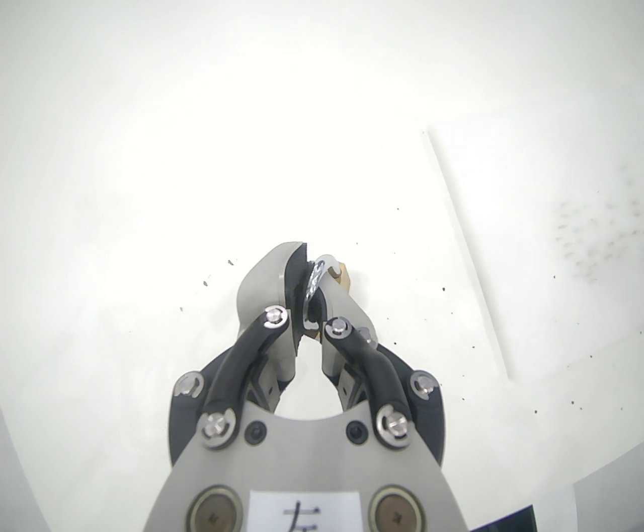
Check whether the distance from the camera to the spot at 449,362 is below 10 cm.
no
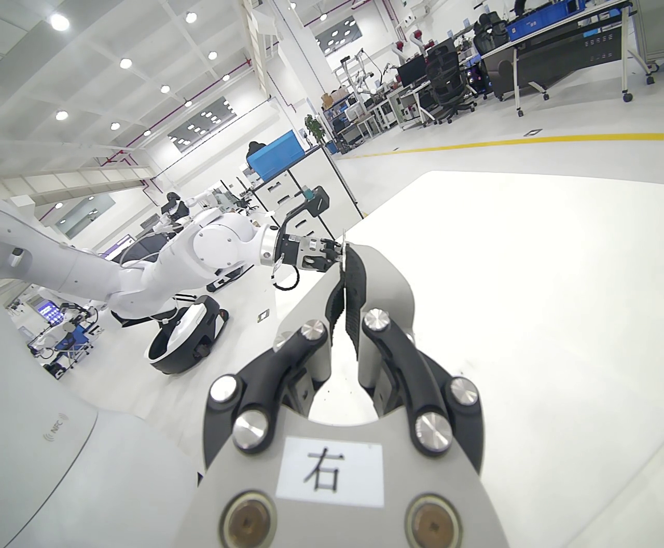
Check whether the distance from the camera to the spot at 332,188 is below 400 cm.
yes
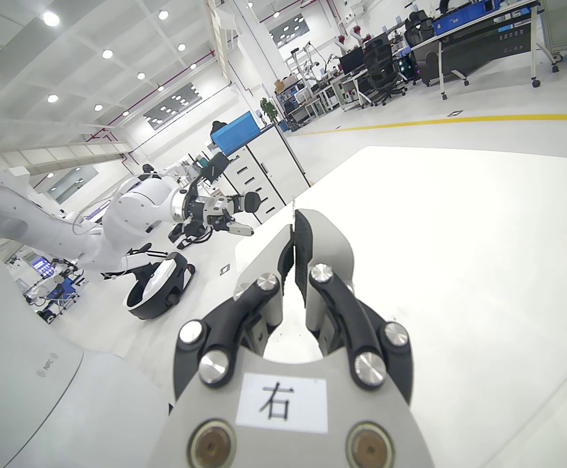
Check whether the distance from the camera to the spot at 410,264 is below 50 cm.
yes
